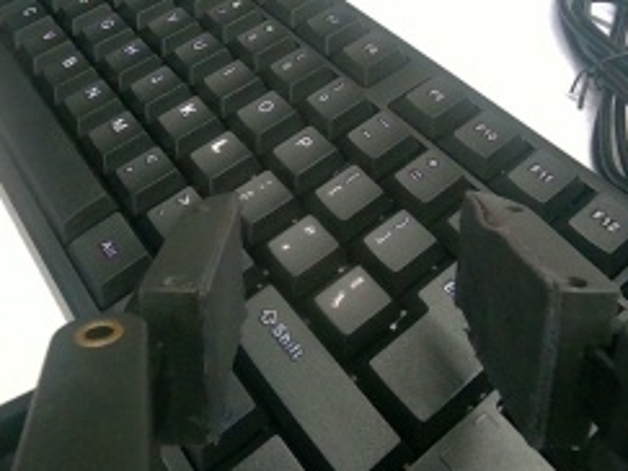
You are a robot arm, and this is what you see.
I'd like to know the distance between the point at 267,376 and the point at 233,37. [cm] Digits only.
11.8
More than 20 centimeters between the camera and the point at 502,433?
no
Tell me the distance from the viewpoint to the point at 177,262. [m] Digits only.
0.078
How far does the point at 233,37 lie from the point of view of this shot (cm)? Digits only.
18.7
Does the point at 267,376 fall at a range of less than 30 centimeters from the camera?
yes
